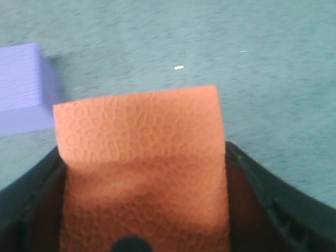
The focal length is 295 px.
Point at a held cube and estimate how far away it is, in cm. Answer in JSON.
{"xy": [7, 89], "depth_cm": 24.4}
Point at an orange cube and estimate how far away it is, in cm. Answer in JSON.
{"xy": [140, 167], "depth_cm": 9.9}
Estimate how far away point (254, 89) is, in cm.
29.7
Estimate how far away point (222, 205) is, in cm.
9.9
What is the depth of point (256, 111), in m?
0.287
